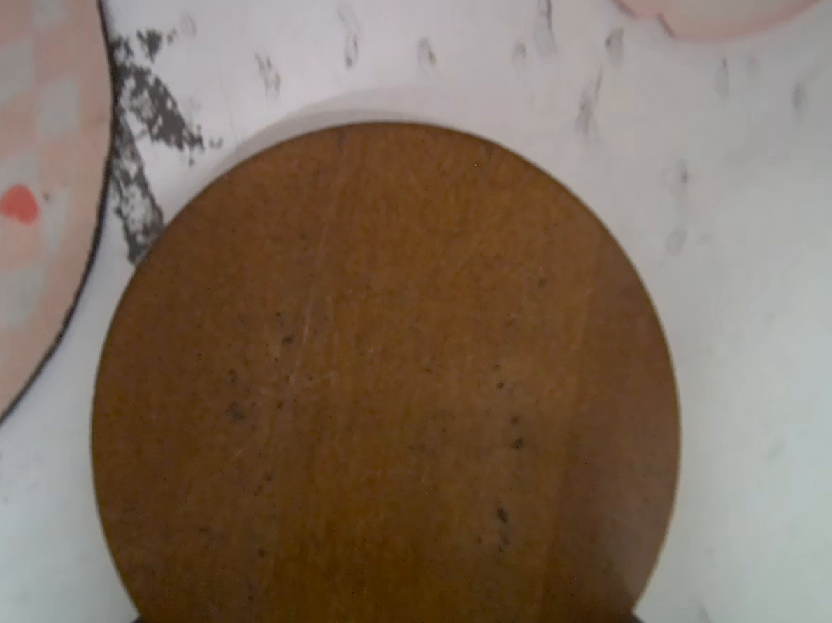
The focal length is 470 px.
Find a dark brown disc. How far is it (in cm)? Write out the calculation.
Position in the image: (385, 427)
Endpoints: (92, 423), (679, 455)
Size in the image = sqrt((679 - 92)^2 + (455 - 423)^2) = 588 px
Actual size ≈ 10.7 cm
Depth = focal length * actual size / size in the image = 470 * 10.7 / 588 = 8.6 cm
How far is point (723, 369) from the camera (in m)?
0.098
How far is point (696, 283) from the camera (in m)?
0.098
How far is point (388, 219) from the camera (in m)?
0.086
